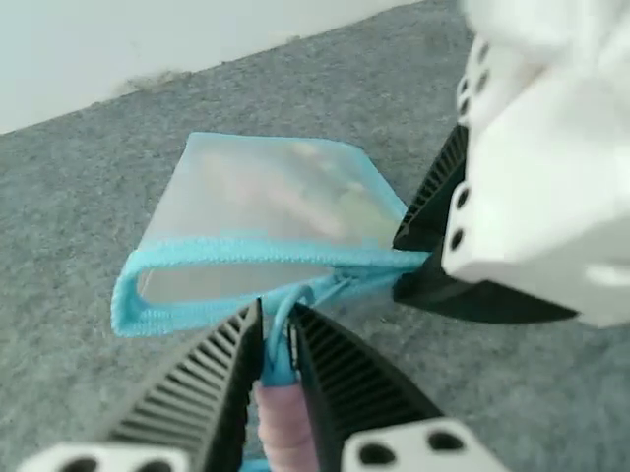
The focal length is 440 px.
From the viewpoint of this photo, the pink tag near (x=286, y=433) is 12.6 centimetres away.
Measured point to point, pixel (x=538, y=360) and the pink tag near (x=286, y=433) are 14.3 centimetres apart.
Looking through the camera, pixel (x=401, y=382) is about 9.3 centimetres away.
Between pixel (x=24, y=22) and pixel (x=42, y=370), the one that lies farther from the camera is pixel (x=24, y=22).
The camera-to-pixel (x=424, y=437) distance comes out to 7.5 centimetres.
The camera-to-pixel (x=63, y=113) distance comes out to 37.5 centimetres.
